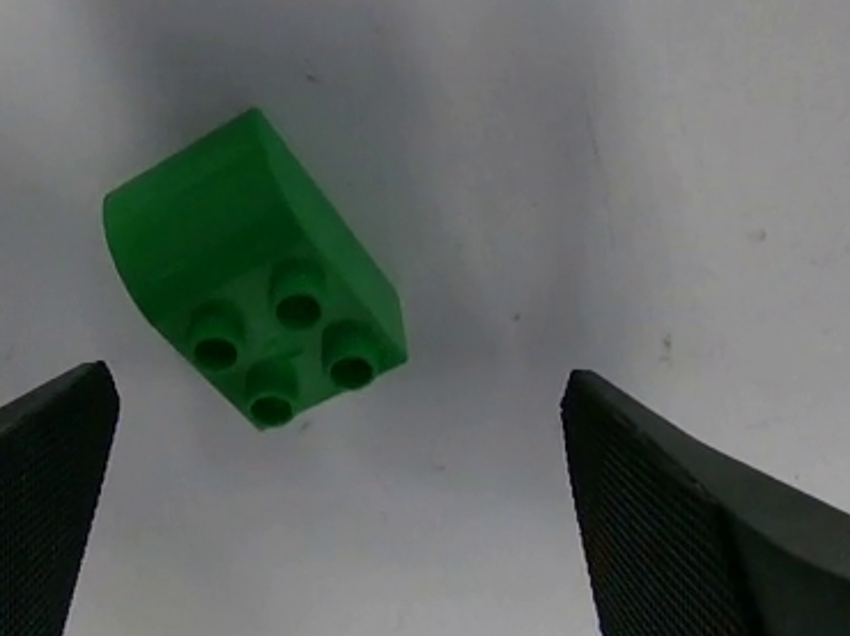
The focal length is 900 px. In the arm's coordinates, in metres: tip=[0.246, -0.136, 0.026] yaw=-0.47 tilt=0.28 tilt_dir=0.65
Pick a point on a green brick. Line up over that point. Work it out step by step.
Green brick: pixel (246, 235)
Going straight down, the gripper lands at: (332, 374)
Gap right in the picture ≈ -0.012 m
Gap up in the picture ≈ 0.026 m
Picture right, in the arm's axes = (cos(yaw), sin(yaw)) = (cos(-0.47), sin(-0.47)) = (0.892, -0.453)
Picture up, in the arm's axes = (-sin(yaw), cos(yaw)) = (0.453, 0.892)
Move = gap right × picture right + gap up × picture up = -0.012 × (0.892, -0.453) + 0.026 × (0.453, 0.892) = (0.001, 0.029) m
Goal = tip + move = (0.246, -0.136) + (0.001, 0.029) = (0.247, -0.107) m
Length of the move = √(0.001² + 0.029²) = 0.029 m
Lined up to begin with (within 0.02 m)? 0.029 ≥ 0.02, so no
